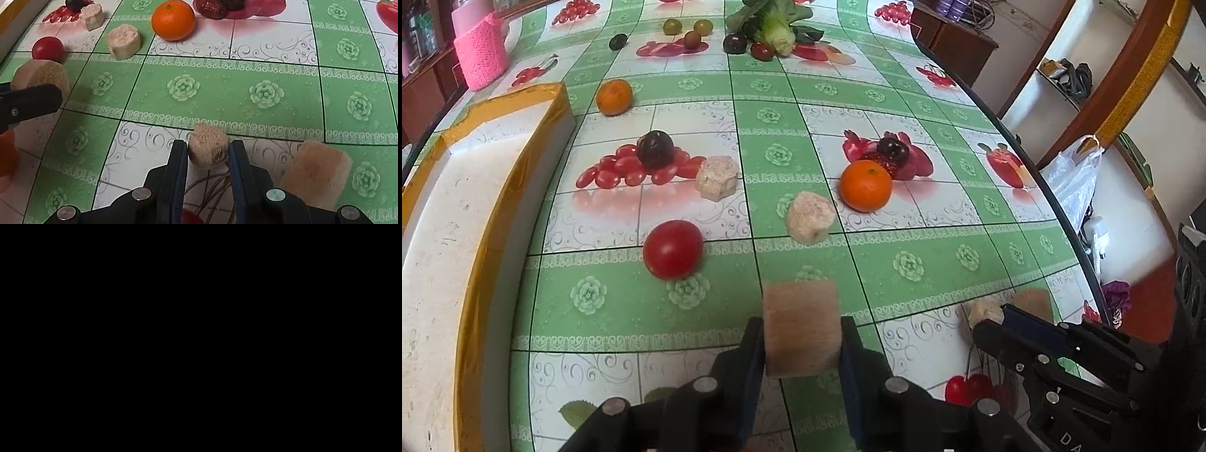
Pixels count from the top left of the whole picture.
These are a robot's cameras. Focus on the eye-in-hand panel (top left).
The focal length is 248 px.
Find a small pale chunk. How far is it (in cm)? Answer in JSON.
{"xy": [208, 151], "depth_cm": 11.7}
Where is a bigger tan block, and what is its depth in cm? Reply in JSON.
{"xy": [316, 179], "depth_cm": 9.8}
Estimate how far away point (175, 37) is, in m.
0.19
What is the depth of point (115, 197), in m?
0.13
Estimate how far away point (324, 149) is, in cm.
10.6
